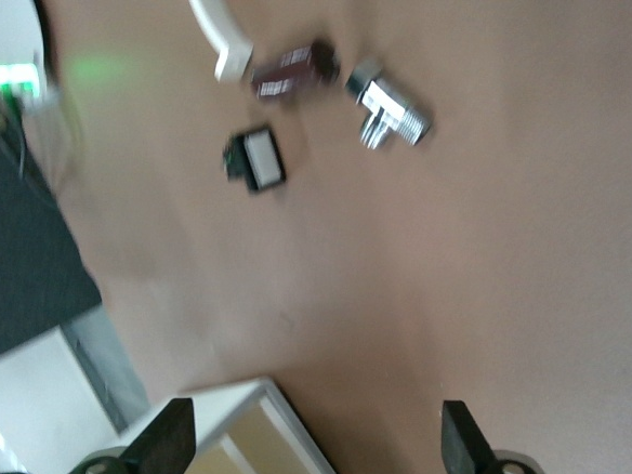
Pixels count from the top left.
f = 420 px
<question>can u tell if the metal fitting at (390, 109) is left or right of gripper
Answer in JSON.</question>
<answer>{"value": "right"}</answer>
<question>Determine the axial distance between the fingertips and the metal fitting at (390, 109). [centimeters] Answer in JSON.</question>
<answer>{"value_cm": 10.6}</answer>
